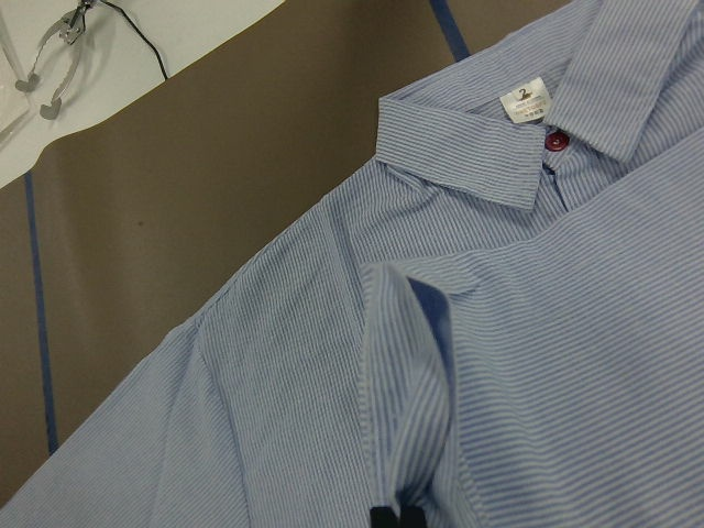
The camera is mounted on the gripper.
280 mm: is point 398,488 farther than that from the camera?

no

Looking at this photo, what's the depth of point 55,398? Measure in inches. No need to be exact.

It's about 16 in away.

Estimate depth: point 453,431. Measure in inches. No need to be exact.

I'd say 7 in.

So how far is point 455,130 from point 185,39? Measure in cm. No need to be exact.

About 42 cm.

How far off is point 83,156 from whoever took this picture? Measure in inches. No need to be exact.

Roughly 18 in.

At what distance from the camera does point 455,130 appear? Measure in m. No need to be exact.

Roughly 0.31 m from the viewpoint.

